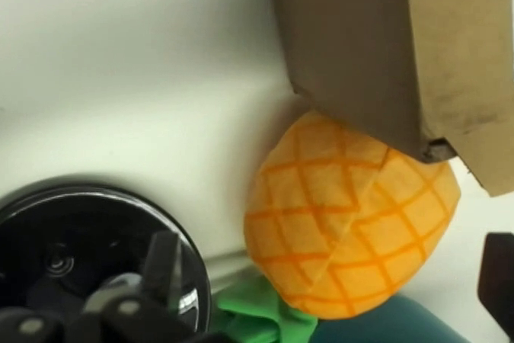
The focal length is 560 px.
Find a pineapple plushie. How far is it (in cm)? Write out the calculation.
Position in the image: (351, 210)
Opposite edges: (249, 189), (427, 257)
Size in pixels = sqrt((427 - 249)^2 + (257 - 189)^2) = 191 px
Real size ≈ 8.3 cm
Distance from the camera = focal length * real size / size in pixels = 560 * 8.3 / 191 = 24.3 cm
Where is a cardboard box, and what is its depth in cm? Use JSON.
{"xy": [340, 43], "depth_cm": 19.7}
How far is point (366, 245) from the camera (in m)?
0.229
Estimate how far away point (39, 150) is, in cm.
24.3
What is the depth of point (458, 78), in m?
0.164
